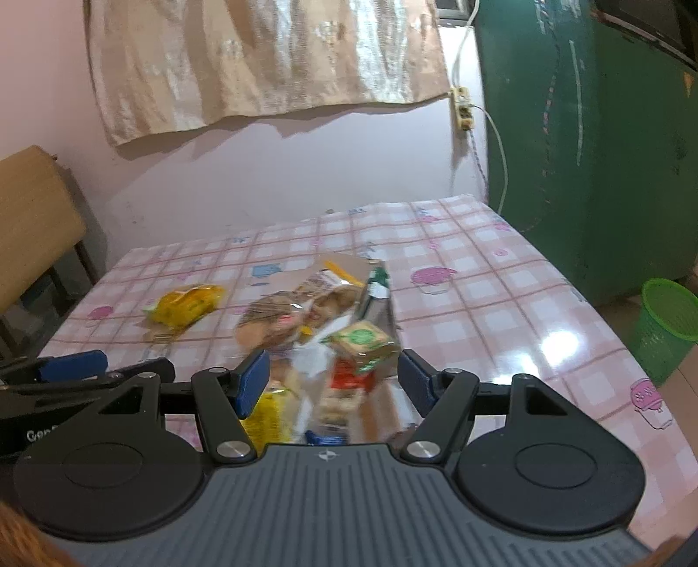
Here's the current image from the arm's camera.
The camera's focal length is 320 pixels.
[request] How much deeper does the spot at [130, 182] sit in the image than the spot at [546, 496]? Report lengths in mm. Number only.
[reply] 1002
[request] For this photo, is the spot at [303, 53] or the spot at [423, 242] closer to the camera?
[reply] spot at [423, 242]
[request] Any idea how far the spot at [204, 66] is from the spot at [220, 165]? Report lengths in mm. Number only.
[reply] 367
[request] Guess how far the spot at [220, 165] is from the lens. Report lengths in mm. Number only.
[reply] 1046
